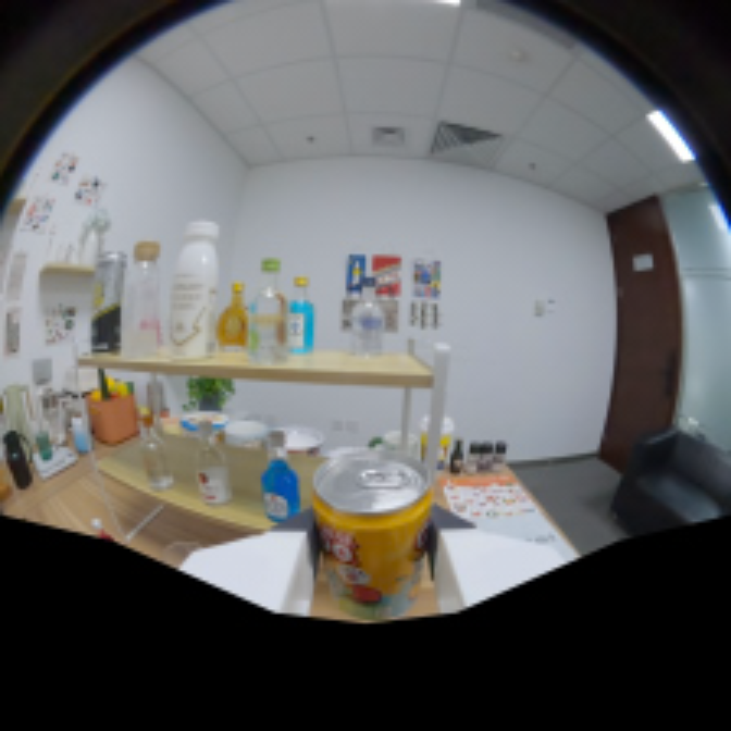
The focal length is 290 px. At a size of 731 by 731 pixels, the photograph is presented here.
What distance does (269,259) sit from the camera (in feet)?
0.780

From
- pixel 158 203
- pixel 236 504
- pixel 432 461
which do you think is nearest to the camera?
pixel 432 461

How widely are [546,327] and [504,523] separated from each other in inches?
81.73

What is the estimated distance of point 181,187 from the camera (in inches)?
45.80

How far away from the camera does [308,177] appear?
6.270ft

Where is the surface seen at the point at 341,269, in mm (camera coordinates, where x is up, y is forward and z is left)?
(720, 1999, 180)

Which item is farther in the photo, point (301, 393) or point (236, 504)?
point (301, 393)

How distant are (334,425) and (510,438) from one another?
4.784ft

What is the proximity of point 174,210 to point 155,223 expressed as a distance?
193 mm

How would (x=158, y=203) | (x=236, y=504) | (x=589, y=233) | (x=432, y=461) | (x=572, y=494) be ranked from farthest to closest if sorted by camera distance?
(x=589, y=233)
(x=572, y=494)
(x=158, y=203)
(x=236, y=504)
(x=432, y=461)

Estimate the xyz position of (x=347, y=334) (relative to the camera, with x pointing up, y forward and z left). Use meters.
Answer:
(0.240, 2.057, 0.131)

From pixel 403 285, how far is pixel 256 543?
2.053 meters

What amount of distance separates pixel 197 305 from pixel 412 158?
2387 millimetres

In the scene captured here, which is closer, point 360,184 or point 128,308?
point 128,308

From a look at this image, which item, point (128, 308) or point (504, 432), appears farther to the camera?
point (504, 432)

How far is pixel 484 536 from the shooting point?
81 mm

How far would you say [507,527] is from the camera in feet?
1.399

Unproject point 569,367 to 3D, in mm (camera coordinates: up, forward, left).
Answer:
(4, 2025, -1777)

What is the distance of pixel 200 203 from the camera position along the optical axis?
142.2cm

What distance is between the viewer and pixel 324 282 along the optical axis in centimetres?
201.3

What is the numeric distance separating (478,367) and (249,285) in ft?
6.124

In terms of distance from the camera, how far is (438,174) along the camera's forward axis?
187.1 cm

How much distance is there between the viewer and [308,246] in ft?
6.504
